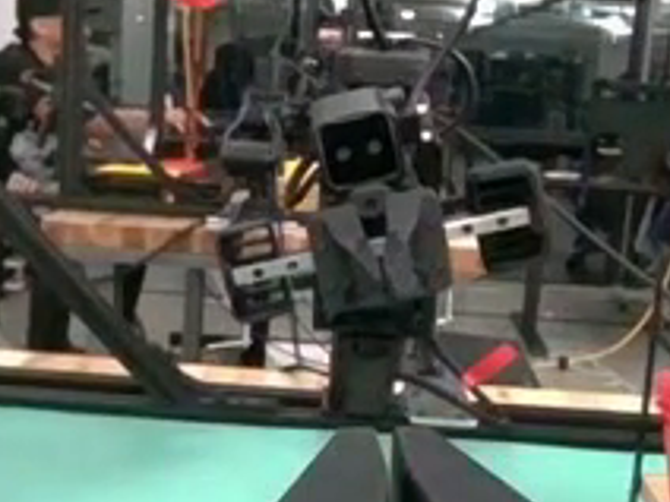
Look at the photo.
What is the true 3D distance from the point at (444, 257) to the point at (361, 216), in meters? 0.050 meters.
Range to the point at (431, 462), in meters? 0.095 meters.
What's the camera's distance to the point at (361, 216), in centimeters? 57.4 centimeters.
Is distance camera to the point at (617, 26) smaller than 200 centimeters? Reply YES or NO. NO.
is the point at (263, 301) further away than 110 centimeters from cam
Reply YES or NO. NO.
